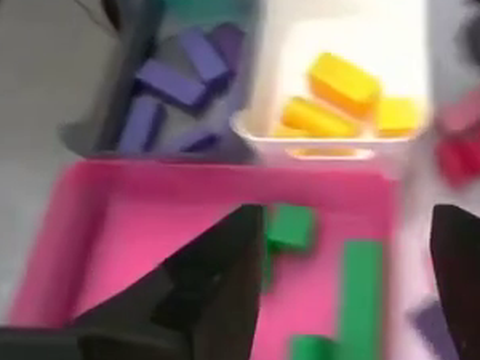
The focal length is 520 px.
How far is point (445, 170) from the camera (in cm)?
40.3
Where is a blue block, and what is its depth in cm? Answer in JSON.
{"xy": [213, 71], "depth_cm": 48.1}
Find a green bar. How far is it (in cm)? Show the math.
Position in the image: (360, 328)
Edges: (340, 304), (383, 308)
Span in pixels = sqrt((383 - 340)**2 + (308 - 304)**2) = 43 px
Physical span ~ 3.0 cm
Depth = focal length * physical span / span in pixels = 520 * 3.0 / 43 = 36.3 cm
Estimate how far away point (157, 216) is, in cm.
43.5
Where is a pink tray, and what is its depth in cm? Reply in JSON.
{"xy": [128, 207], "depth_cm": 44.3}
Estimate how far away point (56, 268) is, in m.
0.386
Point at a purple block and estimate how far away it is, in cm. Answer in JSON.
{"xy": [168, 82], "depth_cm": 48.4}
